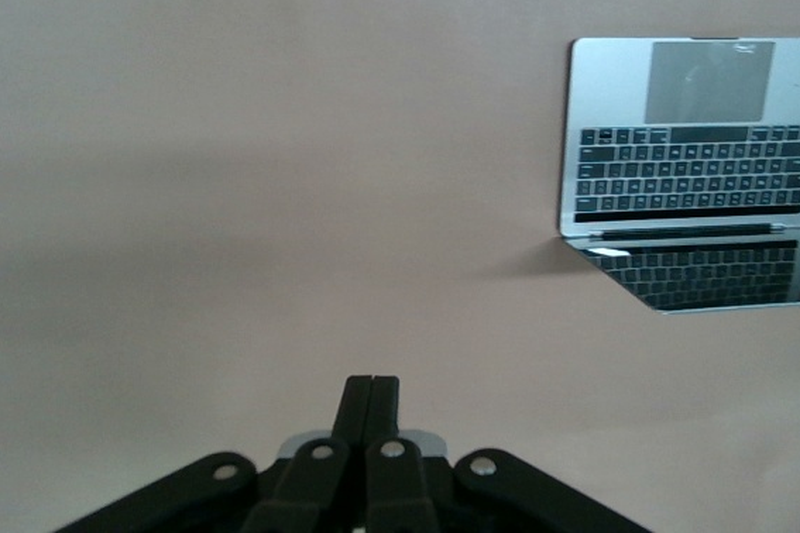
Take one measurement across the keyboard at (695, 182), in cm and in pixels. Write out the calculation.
Physical span ≈ 10.0 cm
Edge pixels: (695, 127), (696, 216)
Apparent span = √((696 − 695)² + (216 − 127)²) = 89 px
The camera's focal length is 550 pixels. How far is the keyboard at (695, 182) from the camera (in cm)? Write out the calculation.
Distance = focal length × physical span ÷ apparent span = 550 × 10.0 ÷ 89 = 61.8 cm
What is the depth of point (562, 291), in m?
0.624
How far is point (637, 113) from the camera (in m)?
0.568
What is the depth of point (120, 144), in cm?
53.2
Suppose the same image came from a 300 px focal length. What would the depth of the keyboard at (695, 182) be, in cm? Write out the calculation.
Distance = focal length × physical span ÷ apparent span = 300 × 10.0 ÷ 89 = 33.7 cm
